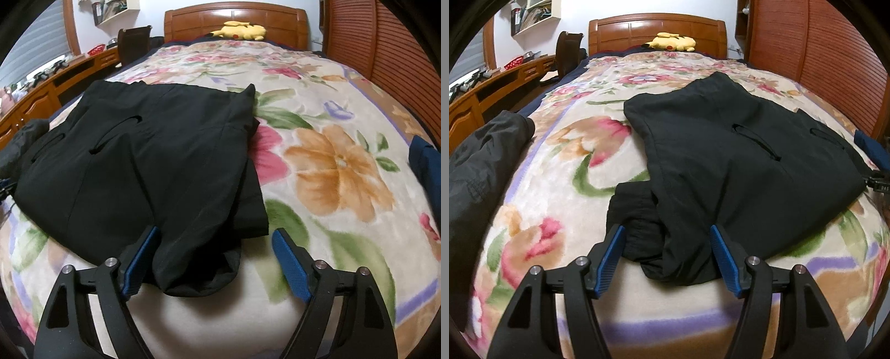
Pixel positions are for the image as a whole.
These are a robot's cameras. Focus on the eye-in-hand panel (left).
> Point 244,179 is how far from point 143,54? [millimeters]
1655 millimeters
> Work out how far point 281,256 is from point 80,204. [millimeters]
168 millimeters
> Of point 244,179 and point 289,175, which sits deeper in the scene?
point 289,175
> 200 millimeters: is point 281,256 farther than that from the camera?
no
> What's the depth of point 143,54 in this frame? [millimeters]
1102 millimeters
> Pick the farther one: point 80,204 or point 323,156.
point 323,156
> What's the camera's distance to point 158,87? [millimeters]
264 millimeters
